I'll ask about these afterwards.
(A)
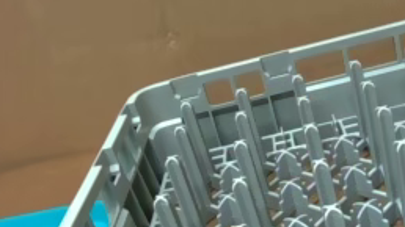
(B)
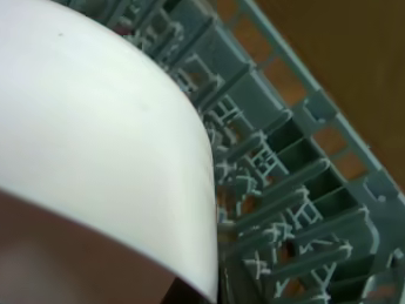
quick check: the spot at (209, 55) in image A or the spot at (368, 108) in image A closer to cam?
the spot at (368, 108) in image A

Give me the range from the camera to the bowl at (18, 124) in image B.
around 6.3 cm

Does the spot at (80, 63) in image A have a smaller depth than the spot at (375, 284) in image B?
no

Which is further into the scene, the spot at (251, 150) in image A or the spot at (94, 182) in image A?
the spot at (251, 150) in image A

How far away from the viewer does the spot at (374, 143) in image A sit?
around 44.6 cm

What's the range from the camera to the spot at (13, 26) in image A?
around 62.8 cm

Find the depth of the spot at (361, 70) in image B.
around 52.3 cm

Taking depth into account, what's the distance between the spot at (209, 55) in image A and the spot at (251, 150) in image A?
around 16.7 cm

